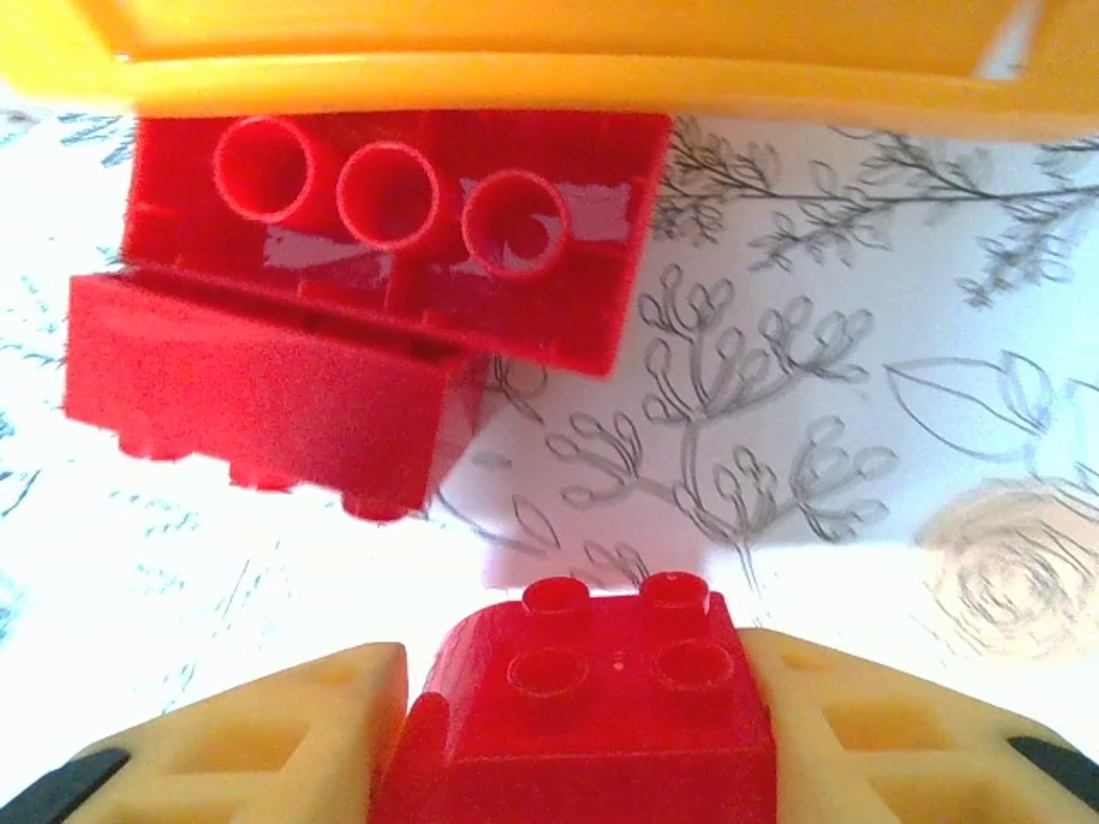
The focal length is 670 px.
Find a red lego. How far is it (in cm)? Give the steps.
Position in the image: (574, 708)
Edges: (421, 698), (759, 698)
Size in the image = 759 − 421 = 338 px
Physical size ≈ 3.8 cm
Distance from the camera = focal length × physical size ÷ size in the image = 670 × 3.8 ÷ 338 = 7.5 cm
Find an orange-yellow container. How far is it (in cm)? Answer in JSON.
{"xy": [890, 64], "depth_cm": 6.4}
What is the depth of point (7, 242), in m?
0.11
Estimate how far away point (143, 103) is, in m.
0.07
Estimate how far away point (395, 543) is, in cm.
11.9
